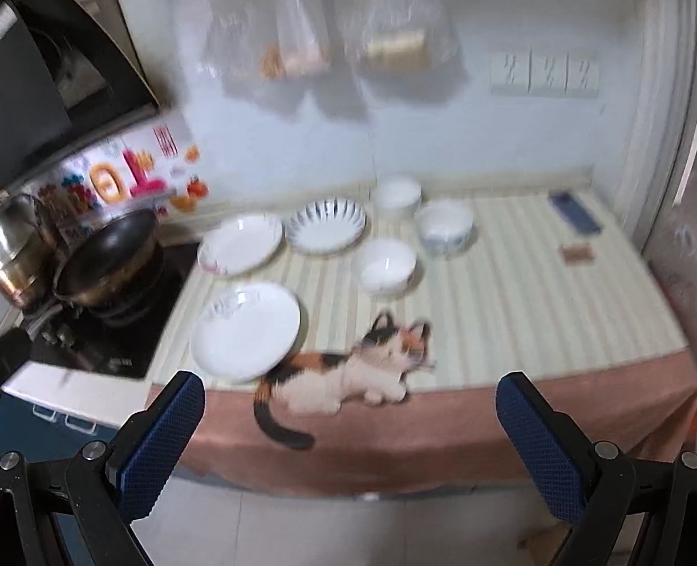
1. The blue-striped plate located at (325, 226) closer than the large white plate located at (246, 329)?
Nope
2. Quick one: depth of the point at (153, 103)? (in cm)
56.2 centimeters from the camera.
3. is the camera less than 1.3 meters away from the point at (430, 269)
Yep
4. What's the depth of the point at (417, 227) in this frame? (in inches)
Around 25.7 inches.
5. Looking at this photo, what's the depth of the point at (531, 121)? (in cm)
Approximately 63.6 centimeters.
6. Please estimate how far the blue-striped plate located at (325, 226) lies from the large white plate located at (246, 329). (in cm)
Looks like 30.5 centimeters.
